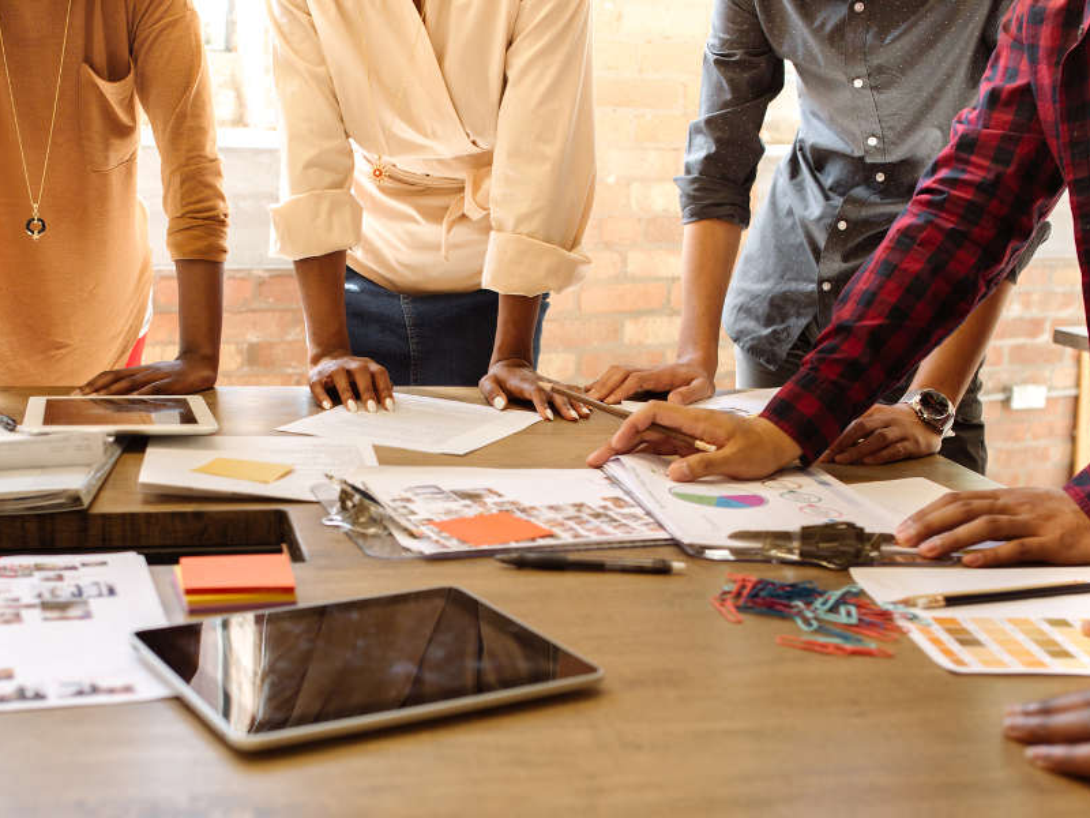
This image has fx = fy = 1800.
To grasp the black pen at (592, 563), what opening width is needed? (Unit: metres) Just the number.
0.01
What size is the black pen at (592, 563) along its longest edge? (Unit: metres) Just the number.
0.15
